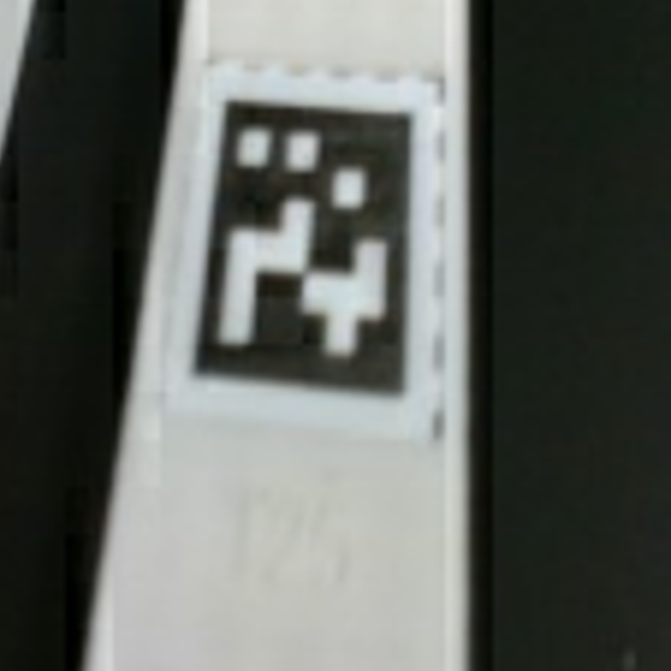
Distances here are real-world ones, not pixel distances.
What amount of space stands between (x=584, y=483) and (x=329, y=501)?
4.6cm

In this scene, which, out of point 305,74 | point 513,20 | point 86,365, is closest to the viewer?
point 305,74

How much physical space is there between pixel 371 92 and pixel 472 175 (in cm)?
3.7

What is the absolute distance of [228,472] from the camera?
0.082m

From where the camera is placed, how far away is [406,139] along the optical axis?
0.315 feet

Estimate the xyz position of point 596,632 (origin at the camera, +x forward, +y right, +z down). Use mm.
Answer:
(108, 30, 19)

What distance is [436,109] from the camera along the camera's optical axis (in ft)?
0.321

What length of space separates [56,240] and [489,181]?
0.061m

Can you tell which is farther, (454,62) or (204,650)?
(454,62)

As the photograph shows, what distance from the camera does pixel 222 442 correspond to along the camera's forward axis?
0.273ft

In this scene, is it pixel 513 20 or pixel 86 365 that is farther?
pixel 513 20

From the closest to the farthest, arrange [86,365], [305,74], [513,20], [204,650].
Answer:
[204,650]
[305,74]
[86,365]
[513,20]

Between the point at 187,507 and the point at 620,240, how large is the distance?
0.072 metres

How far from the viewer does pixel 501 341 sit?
4.84 inches

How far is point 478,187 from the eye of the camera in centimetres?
13.2

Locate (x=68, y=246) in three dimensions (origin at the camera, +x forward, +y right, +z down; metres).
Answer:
(0.129, -0.037, -0.007)

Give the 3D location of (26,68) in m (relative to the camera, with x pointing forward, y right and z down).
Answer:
(0.140, -0.047, -0.023)

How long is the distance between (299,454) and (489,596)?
3.6 cm

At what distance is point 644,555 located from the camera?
4.41 inches

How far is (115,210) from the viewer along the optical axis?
0.429ft

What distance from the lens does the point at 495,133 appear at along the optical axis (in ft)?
0.445

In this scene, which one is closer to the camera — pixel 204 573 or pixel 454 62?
pixel 204 573

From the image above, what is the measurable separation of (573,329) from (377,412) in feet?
0.157
